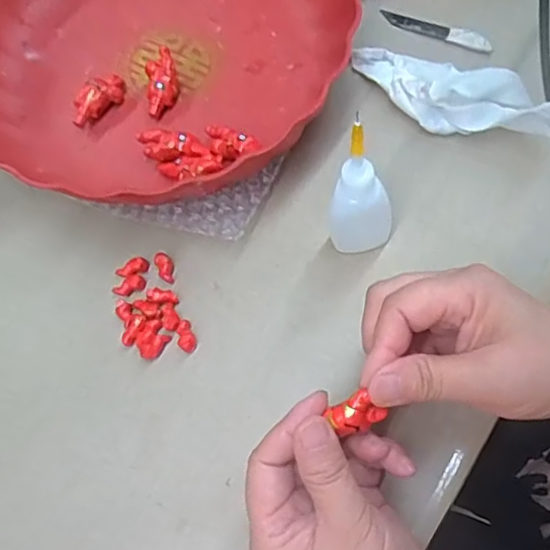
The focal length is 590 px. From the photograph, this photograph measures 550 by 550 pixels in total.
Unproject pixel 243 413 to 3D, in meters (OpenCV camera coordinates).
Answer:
(-0.016, 0.075, 0.316)

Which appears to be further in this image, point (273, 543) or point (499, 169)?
point (499, 169)

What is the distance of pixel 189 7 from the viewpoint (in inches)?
17.36

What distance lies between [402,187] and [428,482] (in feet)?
0.581

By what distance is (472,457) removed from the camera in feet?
0.942

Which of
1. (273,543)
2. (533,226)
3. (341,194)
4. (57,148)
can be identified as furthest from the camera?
(57,148)

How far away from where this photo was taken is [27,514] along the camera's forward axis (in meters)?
0.314

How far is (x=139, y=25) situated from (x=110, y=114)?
0.074 meters

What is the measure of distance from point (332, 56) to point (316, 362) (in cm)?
19.5

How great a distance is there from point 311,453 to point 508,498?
288 mm

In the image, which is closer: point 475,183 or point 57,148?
point 475,183

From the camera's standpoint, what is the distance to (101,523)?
0.999 feet

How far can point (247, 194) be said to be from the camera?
0.362 m

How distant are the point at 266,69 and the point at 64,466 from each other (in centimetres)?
27.1

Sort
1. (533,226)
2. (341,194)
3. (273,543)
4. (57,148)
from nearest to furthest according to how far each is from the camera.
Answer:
(273,543), (341,194), (533,226), (57,148)

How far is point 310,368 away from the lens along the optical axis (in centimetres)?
31.9

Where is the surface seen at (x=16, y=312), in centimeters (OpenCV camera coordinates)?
(-14.7, 2.5, 37.4)

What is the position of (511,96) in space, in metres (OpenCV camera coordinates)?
(0.140, -0.104, 0.347)

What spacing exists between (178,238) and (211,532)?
0.171 metres

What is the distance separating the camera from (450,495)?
0.282 meters

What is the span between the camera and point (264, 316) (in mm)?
334

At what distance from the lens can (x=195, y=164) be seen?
0.369 m

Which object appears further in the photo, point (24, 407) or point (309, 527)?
point (24, 407)
